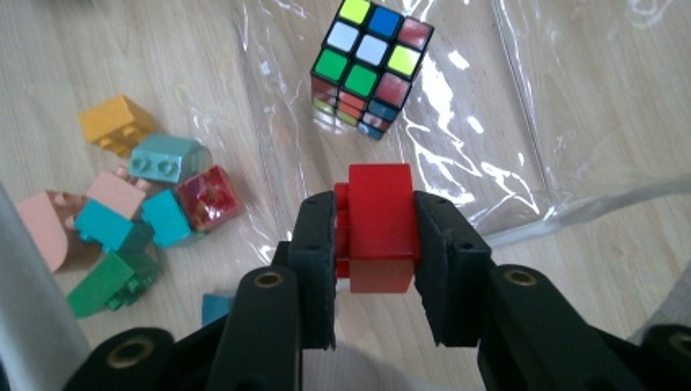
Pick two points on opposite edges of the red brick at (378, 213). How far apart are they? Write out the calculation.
Physical size ~ 4.2 cm
Endpoints: (378, 163), (378, 292)
Apparent size = 292 - 163 = 129 px
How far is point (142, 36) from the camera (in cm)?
25.5
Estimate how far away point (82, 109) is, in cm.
24.6
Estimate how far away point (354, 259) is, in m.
0.10
